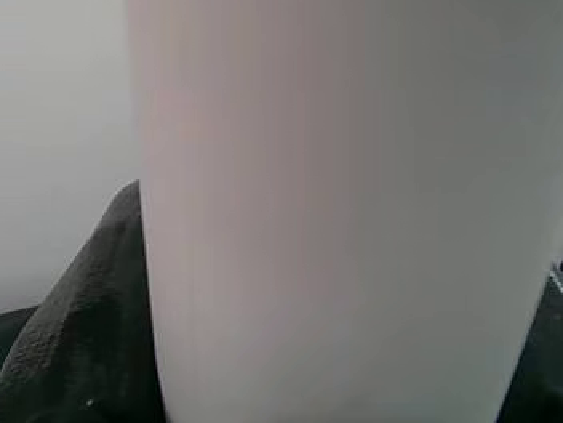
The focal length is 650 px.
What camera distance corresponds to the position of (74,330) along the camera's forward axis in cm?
6.1

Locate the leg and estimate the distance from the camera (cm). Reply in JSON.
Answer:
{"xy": [357, 149], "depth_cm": 5.4}

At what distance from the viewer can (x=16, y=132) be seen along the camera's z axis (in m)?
0.528

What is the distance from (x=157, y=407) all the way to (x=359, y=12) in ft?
0.128

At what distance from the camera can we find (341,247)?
0.058 meters

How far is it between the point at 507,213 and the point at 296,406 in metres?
0.025

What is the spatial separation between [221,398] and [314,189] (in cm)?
2.0

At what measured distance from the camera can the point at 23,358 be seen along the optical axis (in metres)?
0.061

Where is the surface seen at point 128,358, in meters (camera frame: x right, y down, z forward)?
(-0.014, 0.013, 0.059)

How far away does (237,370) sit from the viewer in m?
0.057

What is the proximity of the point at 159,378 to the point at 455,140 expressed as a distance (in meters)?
0.035

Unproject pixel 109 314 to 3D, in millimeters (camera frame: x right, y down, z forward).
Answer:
(-17, 10, 62)

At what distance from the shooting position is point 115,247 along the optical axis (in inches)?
2.81

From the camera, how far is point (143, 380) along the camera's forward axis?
0.059m

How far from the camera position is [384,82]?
0.052m
